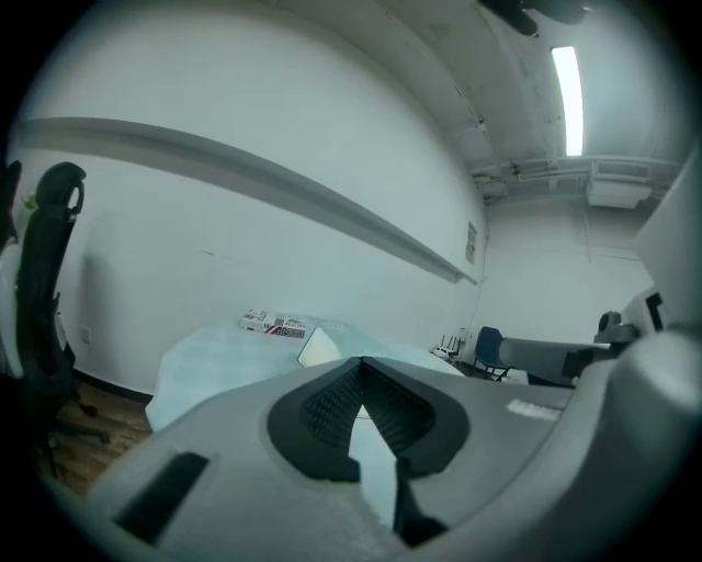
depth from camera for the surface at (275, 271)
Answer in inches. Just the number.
34.3
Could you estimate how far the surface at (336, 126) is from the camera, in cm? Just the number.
77.6
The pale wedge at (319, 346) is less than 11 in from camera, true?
no
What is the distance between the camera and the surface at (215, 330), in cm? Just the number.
44.8
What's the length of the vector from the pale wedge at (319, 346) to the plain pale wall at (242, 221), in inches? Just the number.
29.7
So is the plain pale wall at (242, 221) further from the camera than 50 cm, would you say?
yes
